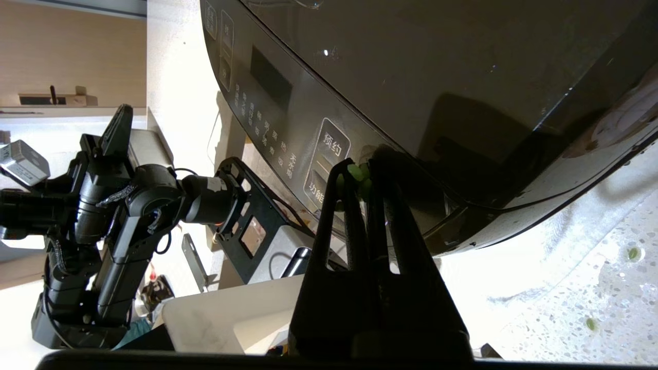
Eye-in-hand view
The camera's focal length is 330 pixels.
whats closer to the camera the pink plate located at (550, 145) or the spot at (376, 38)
There isn't a pink plate in this view.
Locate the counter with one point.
(633, 253)
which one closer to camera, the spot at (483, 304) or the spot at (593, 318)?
Going with the spot at (593, 318).
